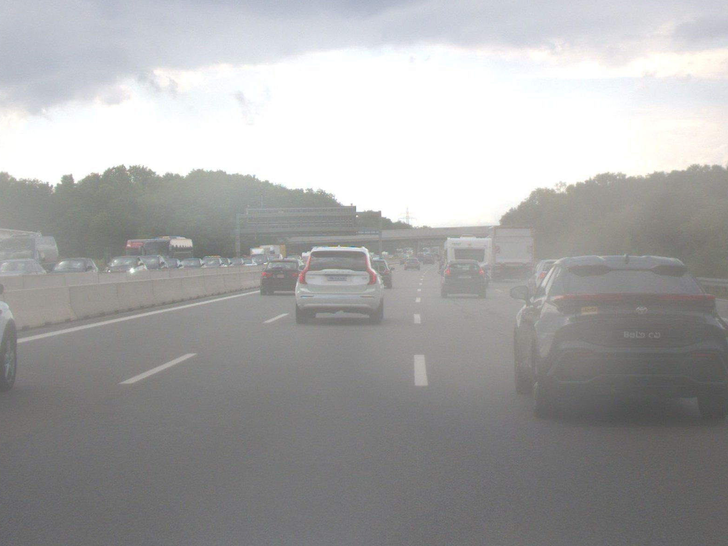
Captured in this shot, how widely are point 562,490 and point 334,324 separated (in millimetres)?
23459

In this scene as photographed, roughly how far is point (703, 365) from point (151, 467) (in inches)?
182

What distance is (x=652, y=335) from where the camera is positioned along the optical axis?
13029 millimetres

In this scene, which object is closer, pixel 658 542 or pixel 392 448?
pixel 658 542

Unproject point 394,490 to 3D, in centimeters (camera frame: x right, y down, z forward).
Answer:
(20, 143, 1055)

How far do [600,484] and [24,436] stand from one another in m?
5.24

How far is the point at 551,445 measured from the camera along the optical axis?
12.9 metres

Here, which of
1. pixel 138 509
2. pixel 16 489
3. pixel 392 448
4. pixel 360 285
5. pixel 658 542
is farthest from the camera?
pixel 360 285

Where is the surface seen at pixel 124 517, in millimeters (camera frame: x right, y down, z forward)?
(-1408, 1426, 9355)

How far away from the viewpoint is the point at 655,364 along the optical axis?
13.0 metres

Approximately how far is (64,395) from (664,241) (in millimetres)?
7628

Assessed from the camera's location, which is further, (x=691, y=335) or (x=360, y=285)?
(x=360, y=285)

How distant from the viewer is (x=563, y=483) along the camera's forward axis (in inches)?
422

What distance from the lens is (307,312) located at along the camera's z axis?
34.1 metres

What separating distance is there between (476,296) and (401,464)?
1841 inches

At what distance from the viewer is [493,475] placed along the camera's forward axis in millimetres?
11335

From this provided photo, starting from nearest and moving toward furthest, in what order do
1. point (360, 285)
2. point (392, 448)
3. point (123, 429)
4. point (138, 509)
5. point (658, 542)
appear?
1. point (658, 542)
2. point (138, 509)
3. point (392, 448)
4. point (123, 429)
5. point (360, 285)

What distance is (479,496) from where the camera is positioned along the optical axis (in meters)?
10.4

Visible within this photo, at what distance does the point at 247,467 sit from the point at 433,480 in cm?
138

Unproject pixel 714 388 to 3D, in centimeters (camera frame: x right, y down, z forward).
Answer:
(288, 94, 1302)

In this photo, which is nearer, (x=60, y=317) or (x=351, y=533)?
(x=351, y=533)

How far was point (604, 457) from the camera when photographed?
41.7ft

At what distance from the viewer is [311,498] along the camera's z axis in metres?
10.0
